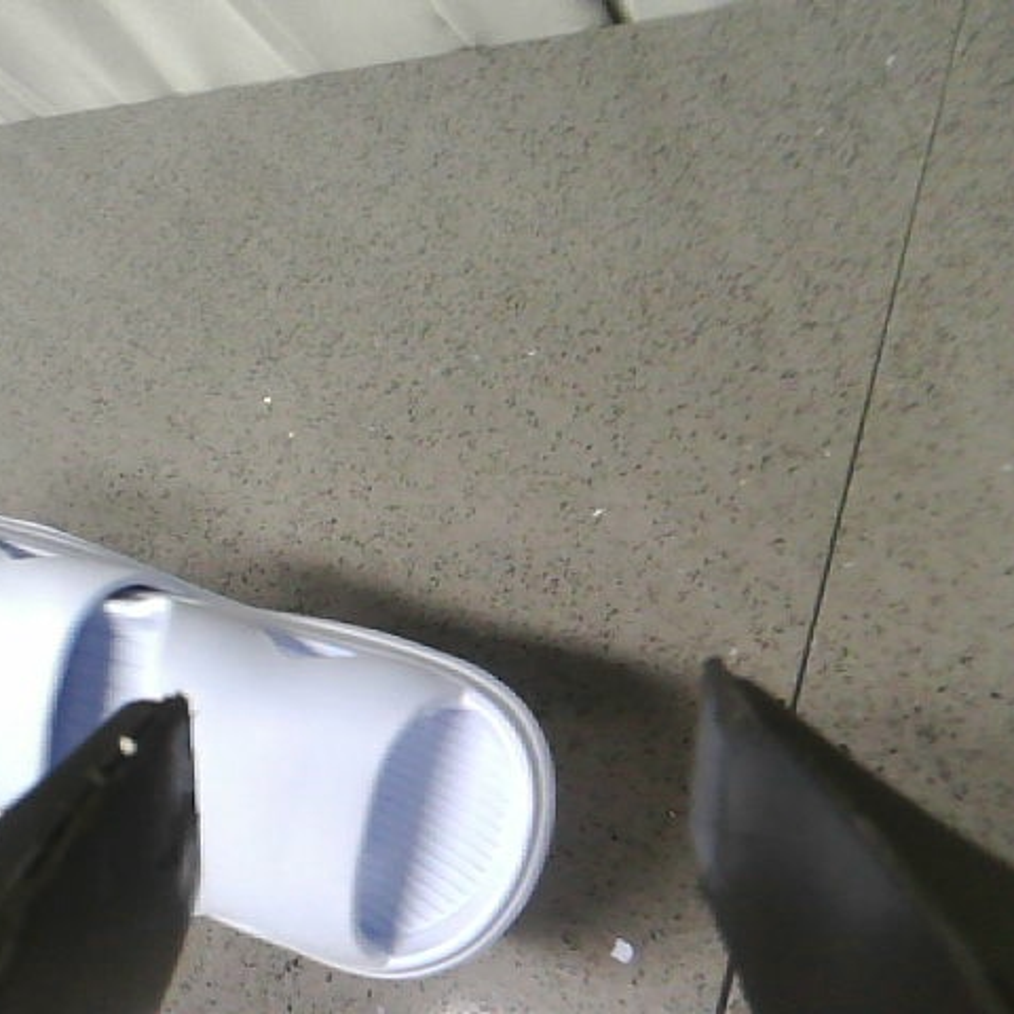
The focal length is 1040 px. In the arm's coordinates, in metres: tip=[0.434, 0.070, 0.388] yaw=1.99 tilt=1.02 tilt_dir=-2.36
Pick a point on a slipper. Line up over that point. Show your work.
Slipper: pixel (374, 782)
Spot straight below the gripper: (909, 999)
Gap right in the image ≈ -0.106 m
Gap up in the image ≈ 0.049 m
Image right, in the arm's axes = (cos(yaw), sin(yaw)) = (cos(1.99), sin(1.99)) = (-0.407, 0.913)
Image up, in the arm's axes = (-sin(yaw), cos(yaw)) = (-0.913, -0.407)
Move = gap right × image right + gap up × image up = -0.106 × (-0.407, 0.913) + 0.049 × (-0.913, -0.407) = (-0.002, -0.117) m
Goal = tip + move = (0.434, 0.070) + (-0.002, -0.117) = (0.432, -0.047) m
Distance to move = √((-0.002)² + (-0.117)²) = 0.117 m
Lined up to begin with (within 0.02 m)? 0.117 ≥ 0.02, so no
